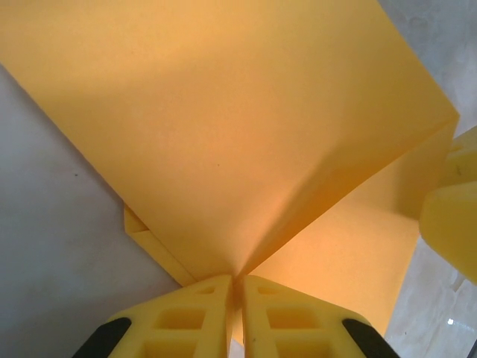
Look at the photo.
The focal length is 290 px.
Query: how far ahead along the gripper direction is the orange-yellow paper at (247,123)
I need it in cm.
Result: Still 2.2 cm.
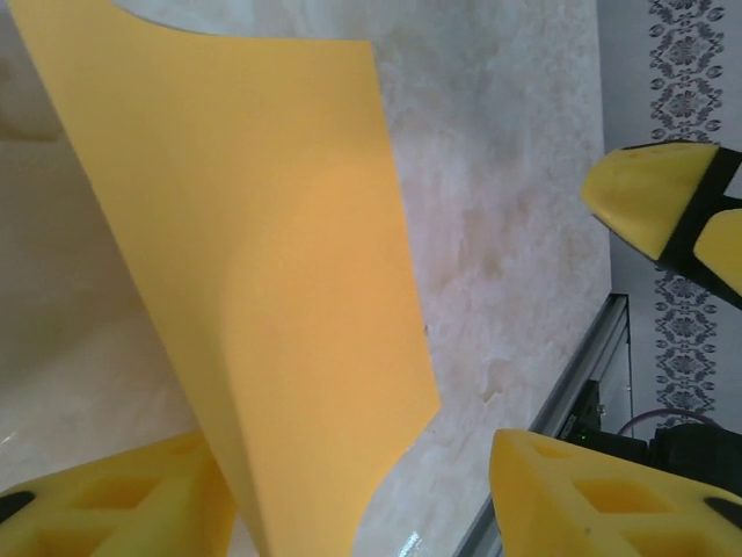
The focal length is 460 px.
Query: how far ahead along the gripper direction is the paper at (235,156)
I need it in cm.
Result: Still 8.2 cm.
